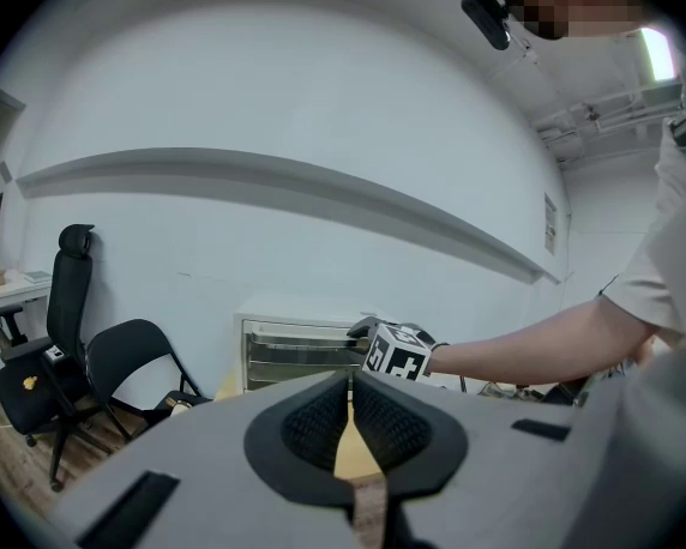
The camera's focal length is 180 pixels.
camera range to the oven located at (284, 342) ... 14.3 in
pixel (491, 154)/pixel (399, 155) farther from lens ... pixel (491, 154)
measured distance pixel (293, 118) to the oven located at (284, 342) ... 31.4 in
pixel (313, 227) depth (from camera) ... 31.3 in
